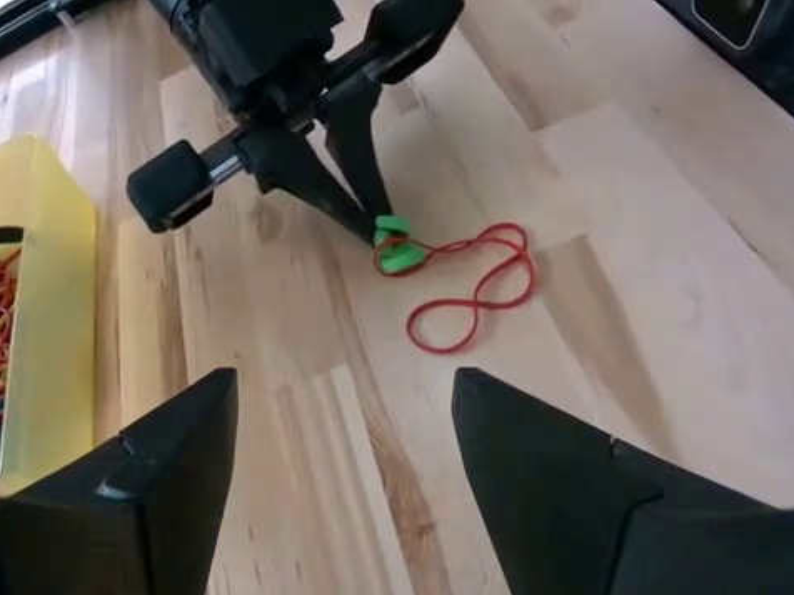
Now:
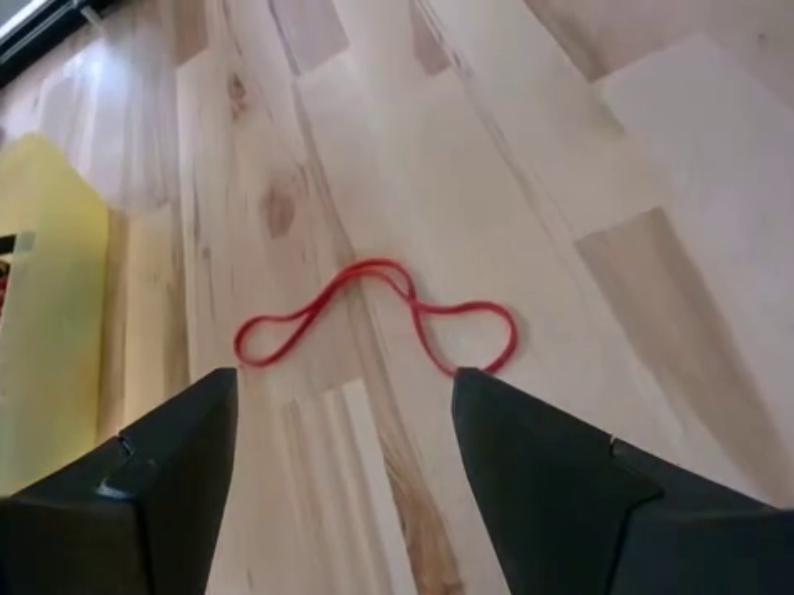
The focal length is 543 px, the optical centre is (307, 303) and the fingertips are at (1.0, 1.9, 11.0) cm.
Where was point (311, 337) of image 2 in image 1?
[300, 329]
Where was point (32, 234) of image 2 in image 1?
[21, 228]
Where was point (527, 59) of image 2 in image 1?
[482, 106]
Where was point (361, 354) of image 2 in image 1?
[345, 343]
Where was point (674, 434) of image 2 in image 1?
[595, 406]
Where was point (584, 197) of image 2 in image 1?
[528, 222]
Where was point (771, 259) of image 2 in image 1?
[662, 277]
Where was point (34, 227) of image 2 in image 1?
[22, 222]
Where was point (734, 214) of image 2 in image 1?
[637, 242]
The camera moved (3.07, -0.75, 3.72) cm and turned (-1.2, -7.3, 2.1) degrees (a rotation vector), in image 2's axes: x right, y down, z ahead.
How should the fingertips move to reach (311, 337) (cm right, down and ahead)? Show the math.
Match in image 1: (300, 329)
Lens distortion: small
With the camera's turn undone = (300, 329) rotated by (1.2, 7.3, -2.1) degrees = (370, 317)
Disparity in x = 370 - 311 = 59 px
Pixels from centre = 370 - 307 = 63 px
Depth = (focal length * move right - pixels from centre * move ahead) / disparity = (543 * 3.07 - 63 * 3.72) / 59 = (1667.01 - 234.36) / 59 = 1432.65 / 59 = 24.3 cm
Right of the camera = (x - centre x) * depth / focal length = (311 - 307) * 24.3 / 543 = 0.2 cm
Down from the camera = (y - centre y) * depth / focal length = (337 - 303) * 24.3 / 543 = 1.5 cm
From the fingertips = (right, down, depth) - fingertips = (0.2, 1.5, 24.3) - (1.0, 1.9, 11.0) = (-0.8, -0.4, 13.3) cm
Between the fingers? no
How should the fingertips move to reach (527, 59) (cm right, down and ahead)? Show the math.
Match in image 1: (482, 106)
Lens distortion: small
With the camera's turn undone = (482, 106) rotated by (1.2, 7.3, -2.1) degrees = (556, 75)
Disparity in x = 556 - 527 = 29 px
Pixels from centre = 556 - 307 = 249 px
Depth = (focal length * move right - pixels from centre * move ahead) / disparity = (543 * 3.07 - 249 * 3.72) / 29 = (1667.01 - 926.28) / 29 = 740.73 / 29 = 25.5 cm
Right of the camera ≈ 10.4 cm
Down from the camera ≈ -11.6 cm
From the fingertips = (right, down, depth) - fingertips = (10.4, -11.6, 25.5) - (1.0, 1.9, 11.0) = (9.4, -13.5, 14.5) cm
Between the fingers? no
